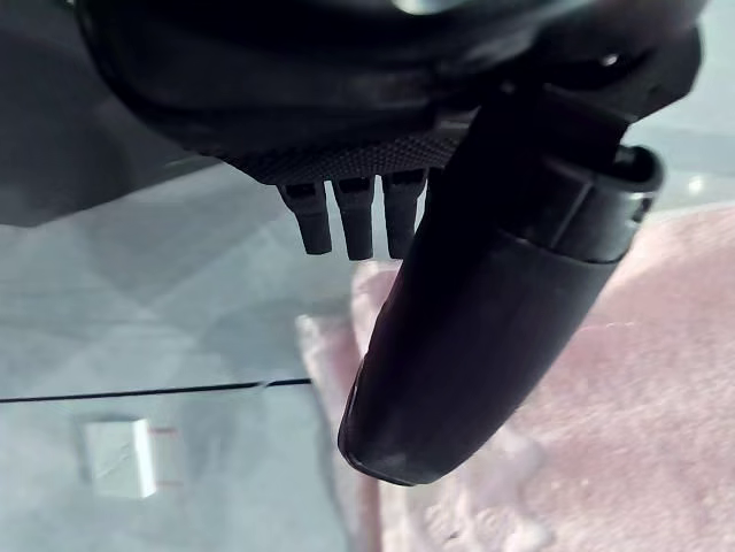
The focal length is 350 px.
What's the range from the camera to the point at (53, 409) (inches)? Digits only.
14
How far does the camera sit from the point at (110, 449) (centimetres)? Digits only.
34
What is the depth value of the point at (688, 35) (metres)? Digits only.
0.04
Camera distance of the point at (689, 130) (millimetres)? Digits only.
229
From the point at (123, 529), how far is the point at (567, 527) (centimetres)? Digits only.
39
